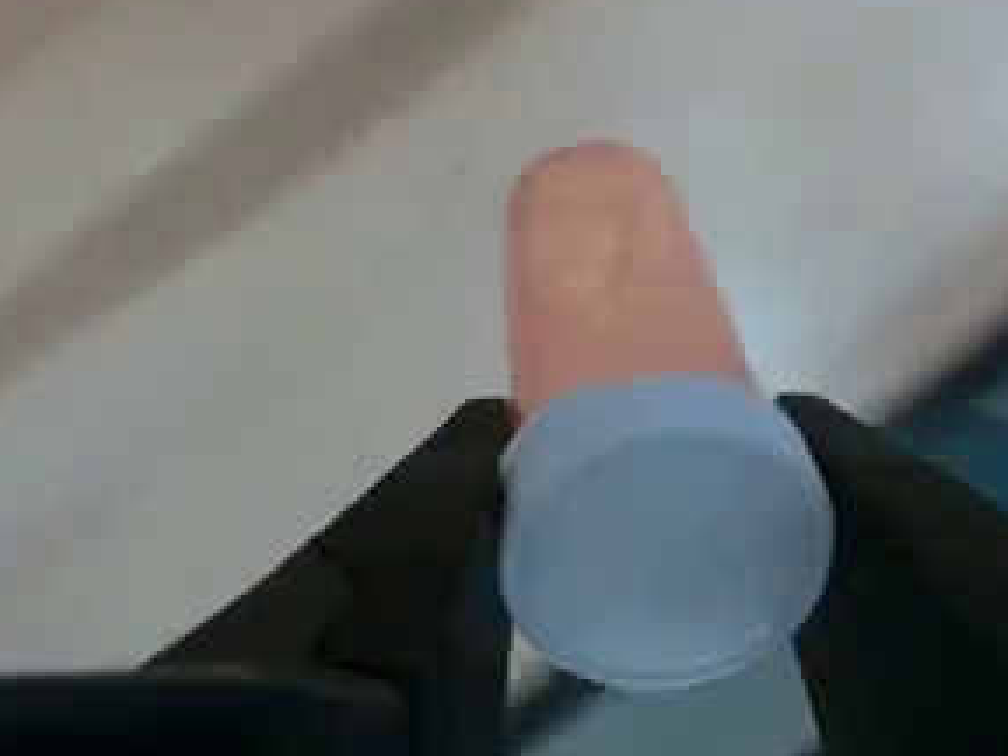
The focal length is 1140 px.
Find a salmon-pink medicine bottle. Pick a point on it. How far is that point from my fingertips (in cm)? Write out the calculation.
Where the fingertips would meet: at (637, 454), depth ≈ 11.0 cm
Salmon-pink medicine bottle: at (666, 554), depth ≈ 8.5 cm
Ahead = object depth - fingertip depth = 8.5 - 11.0 = -2.5 cm
Right of the fingertips ≈ 0.0 cm
Down from the fingertips ≈ 0.3 cm
Total distance = √(ahead² + right² + down²) = √((-2.5)² + 0.0² + 0.3²) = 2.5 cm
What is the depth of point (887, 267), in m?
0.232
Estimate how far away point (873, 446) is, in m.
0.094
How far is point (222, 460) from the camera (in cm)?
20.3
